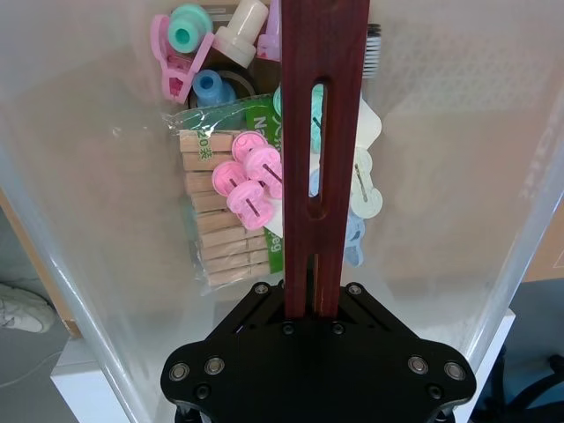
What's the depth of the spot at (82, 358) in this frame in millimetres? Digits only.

356

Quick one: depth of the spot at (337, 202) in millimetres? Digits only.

107

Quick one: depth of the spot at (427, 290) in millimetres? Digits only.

383

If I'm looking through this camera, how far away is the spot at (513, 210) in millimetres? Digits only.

345

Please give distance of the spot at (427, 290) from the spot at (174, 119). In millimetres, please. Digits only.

318

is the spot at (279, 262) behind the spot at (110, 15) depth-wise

Yes.

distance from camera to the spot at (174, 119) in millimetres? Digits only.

223

